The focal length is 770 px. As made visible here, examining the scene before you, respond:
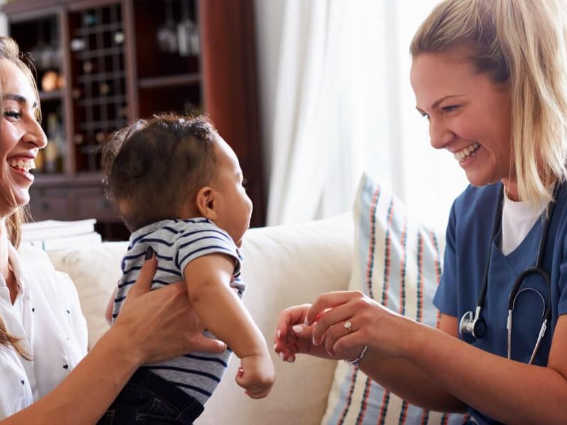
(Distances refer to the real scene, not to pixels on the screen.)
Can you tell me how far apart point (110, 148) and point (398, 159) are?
1800 mm

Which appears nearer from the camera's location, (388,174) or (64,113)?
(388,174)

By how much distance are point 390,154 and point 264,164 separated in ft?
2.58

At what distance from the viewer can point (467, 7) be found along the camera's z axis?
136 cm

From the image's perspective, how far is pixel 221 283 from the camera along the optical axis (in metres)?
1.13

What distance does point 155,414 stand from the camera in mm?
1173

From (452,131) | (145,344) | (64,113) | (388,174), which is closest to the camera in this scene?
(145,344)

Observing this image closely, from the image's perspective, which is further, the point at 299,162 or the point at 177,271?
the point at 299,162

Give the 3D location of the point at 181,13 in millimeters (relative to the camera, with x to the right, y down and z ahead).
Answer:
(-543, -1059, 4063)

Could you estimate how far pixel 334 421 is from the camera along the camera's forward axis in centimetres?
182

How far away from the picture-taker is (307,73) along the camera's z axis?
3127 mm

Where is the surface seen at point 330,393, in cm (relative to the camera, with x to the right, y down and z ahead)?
(11, 44, 187)

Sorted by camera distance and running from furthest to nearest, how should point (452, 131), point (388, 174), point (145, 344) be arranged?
point (388, 174) → point (452, 131) → point (145, 344)

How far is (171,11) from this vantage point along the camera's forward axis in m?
4.00

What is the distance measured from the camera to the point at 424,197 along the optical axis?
2879mm

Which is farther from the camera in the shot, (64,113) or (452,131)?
(64,113)

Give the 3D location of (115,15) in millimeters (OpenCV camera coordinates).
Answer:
(-887, -1041, 4018)

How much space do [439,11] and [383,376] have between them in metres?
0.70

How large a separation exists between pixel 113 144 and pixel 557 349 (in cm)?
79

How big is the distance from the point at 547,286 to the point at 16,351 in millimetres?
890

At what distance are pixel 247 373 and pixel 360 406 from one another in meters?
0.80

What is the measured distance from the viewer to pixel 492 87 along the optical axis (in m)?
1.34

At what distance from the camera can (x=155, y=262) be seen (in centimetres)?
124
